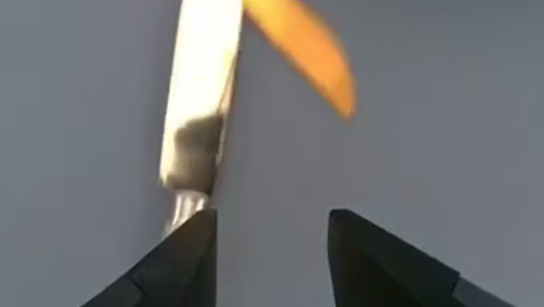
[request] what is distance of the point at (414, 197) to the camera
I need it in centimeters.
[reply] 17.3 cm
[request] Find the distance between the silver knife seen at (210, 23) and the camera. I need it in centimeters.
[reply] 16.7 cm
[request] In this picture, how far from the camera is the tan wooden utensil seen at (291, 23) in centimeters?
[reply] 17.2 cm
[request] From the camera, how far is the point at (507, 254) in centimeters?
[reply] 17.5 cm
[request] Quick sanity check: the point at (489, 46) more than 26 cm out from the camera? Yes or no?
[reply] no
[request] Say how far the silver knife seen at (210, 23) is from the tan wooden utensil seen at (291, 23). I need it in centimeters.
[reply] 2.6 cm
[request] Say the depth of the point at (494, 20). I need it in centimeters.
[reply] 17.5 cm
[request] What is the true 3D distance from the point at (179, 42) to the point at (507, 254) in centimeters?
[reply] 12.5 cm
